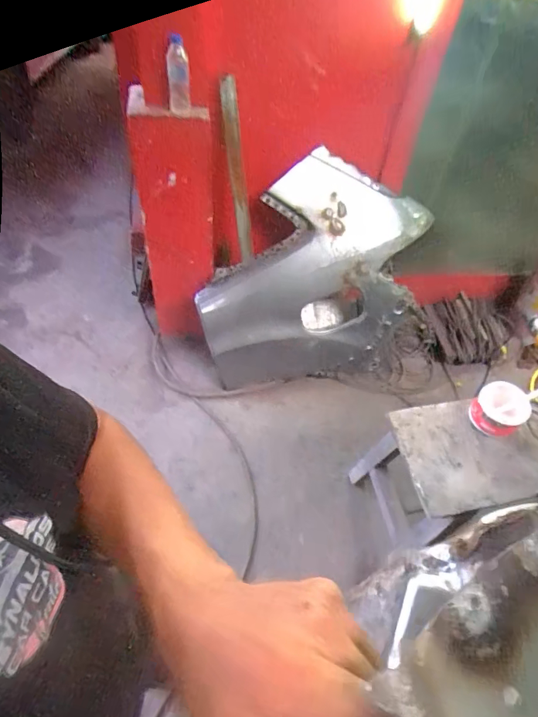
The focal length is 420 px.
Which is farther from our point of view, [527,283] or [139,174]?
[527,283]

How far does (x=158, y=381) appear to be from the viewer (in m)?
1.759

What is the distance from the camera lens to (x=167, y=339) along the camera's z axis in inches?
70.02

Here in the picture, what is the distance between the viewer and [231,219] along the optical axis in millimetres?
1409

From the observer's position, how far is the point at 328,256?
1513 millimetres

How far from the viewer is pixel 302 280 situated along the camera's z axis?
1579 mm

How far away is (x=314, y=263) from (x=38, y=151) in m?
1.886

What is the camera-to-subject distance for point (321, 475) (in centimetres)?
155.4

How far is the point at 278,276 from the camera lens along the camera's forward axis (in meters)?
1.526

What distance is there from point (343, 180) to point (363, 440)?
940 mm

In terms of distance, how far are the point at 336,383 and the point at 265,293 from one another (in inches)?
18.64

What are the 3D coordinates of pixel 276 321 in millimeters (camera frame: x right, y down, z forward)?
(31, -144, 1632)

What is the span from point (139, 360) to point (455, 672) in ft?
5.935

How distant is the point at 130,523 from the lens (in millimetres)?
306

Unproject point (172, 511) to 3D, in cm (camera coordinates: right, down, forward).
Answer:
(-7.4, 11.7, 32.1)

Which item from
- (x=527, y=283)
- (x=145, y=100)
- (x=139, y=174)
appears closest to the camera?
(x=145, y=100)

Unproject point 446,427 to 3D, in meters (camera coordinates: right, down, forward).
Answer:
(0.415, 0.161, 0.982)

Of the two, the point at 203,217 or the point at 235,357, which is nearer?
the point at 203,217

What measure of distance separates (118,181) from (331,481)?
77.71 inches

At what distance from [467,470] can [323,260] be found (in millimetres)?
875

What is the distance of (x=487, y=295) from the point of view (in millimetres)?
1966

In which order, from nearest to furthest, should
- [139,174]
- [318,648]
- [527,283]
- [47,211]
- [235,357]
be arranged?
[318,648], [139,174], [235,357], [527,283], [47,211]

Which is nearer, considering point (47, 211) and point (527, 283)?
point (527, 283)
